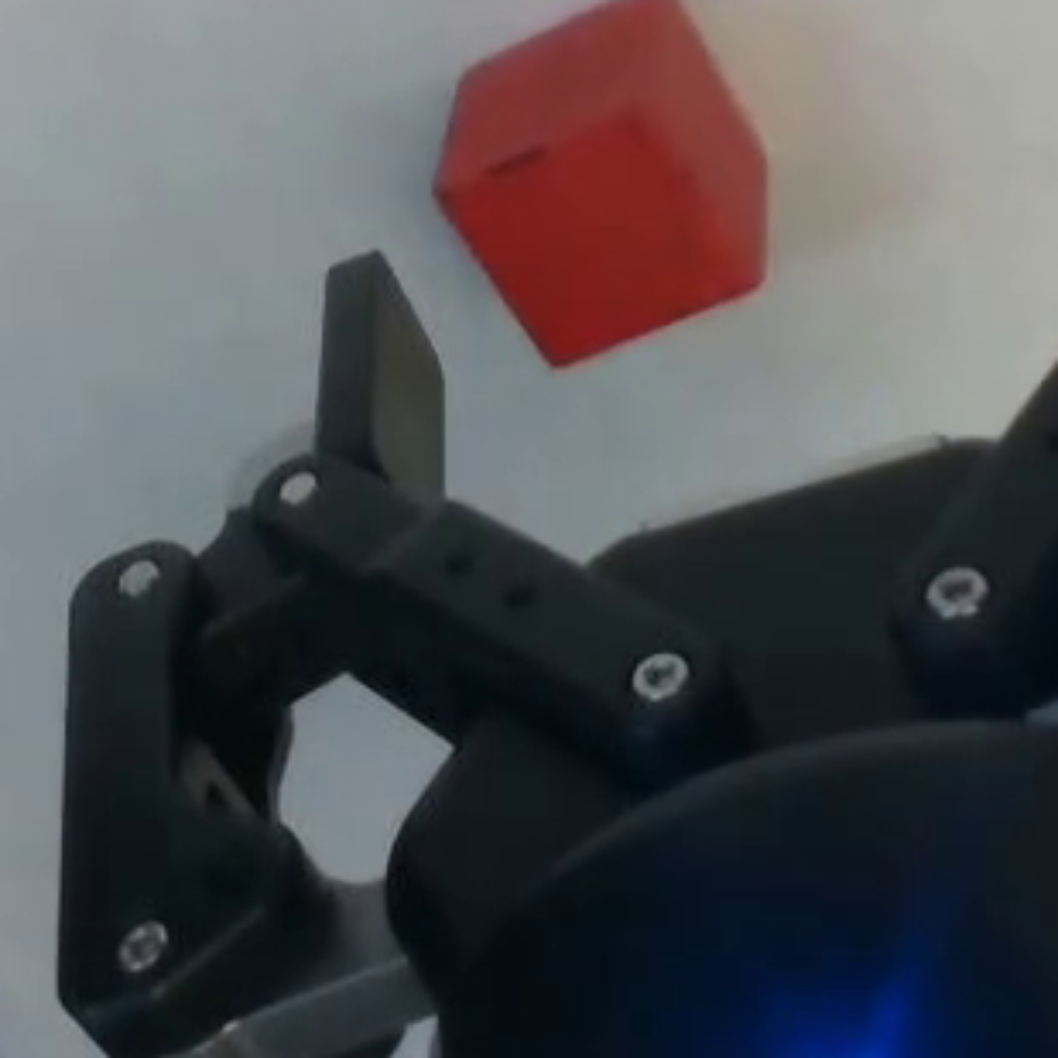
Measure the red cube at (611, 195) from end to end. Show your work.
Real size ≈ 6.6 cm
Endpoints: (533, 39), (674, 321)
Apparent size = sqrt((674 - 533)^2 + (321 - 39)^2) = 315 px
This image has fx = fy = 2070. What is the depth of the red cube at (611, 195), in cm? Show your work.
Distance = focal length * real size / apparent size = 2070 * 6.6 / 315 = 43.4 cm
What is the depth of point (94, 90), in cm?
45.7
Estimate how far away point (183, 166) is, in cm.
46.7
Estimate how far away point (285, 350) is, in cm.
49.8
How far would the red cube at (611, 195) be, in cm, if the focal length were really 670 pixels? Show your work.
Distance = focal length * real size / apparent size = 670 * 6.6 / 315 = 14.0 cm
